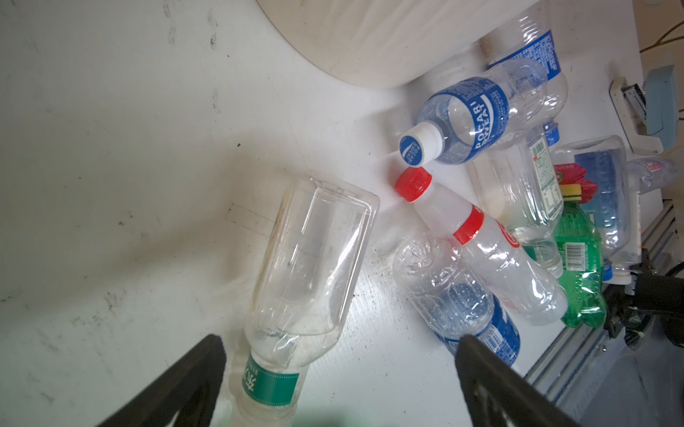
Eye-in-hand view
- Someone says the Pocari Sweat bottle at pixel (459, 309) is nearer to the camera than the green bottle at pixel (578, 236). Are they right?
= yes
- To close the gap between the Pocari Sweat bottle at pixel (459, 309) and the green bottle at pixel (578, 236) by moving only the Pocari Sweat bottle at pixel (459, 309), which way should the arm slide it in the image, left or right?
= right
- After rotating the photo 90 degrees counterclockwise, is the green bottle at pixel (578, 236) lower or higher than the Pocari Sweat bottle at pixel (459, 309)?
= higher
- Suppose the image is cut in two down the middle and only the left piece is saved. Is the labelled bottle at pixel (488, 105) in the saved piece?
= no
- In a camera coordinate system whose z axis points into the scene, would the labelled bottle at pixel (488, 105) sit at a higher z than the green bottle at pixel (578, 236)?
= no
